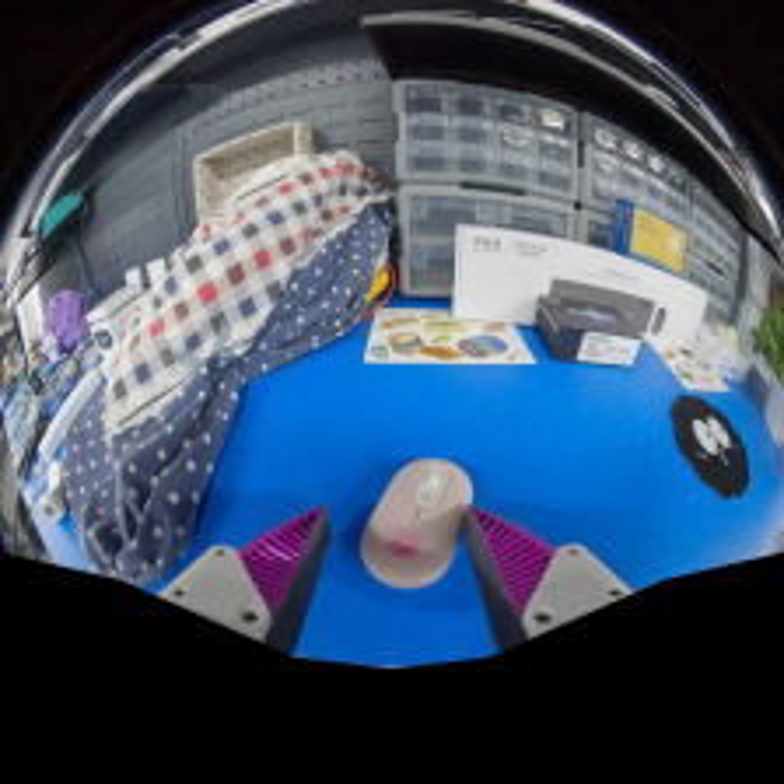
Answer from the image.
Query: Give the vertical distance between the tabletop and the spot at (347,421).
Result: Around 0 millimetres.
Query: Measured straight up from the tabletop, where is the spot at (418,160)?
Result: Around 239 millimetres.
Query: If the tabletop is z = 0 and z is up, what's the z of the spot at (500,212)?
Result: Around 163 millimetres.
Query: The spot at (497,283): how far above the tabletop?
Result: Around 66 millimetres.
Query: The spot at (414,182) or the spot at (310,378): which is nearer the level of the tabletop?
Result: The spot at (310,378).
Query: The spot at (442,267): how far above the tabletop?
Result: Around 64 millimetres.
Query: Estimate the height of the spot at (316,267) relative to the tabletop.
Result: Around 105 millimetres.
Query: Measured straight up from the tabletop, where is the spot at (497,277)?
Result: Around 75 millimetres.
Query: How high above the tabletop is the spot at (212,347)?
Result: Around 63 millimetres.
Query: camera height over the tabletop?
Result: Around 204 millimetres.
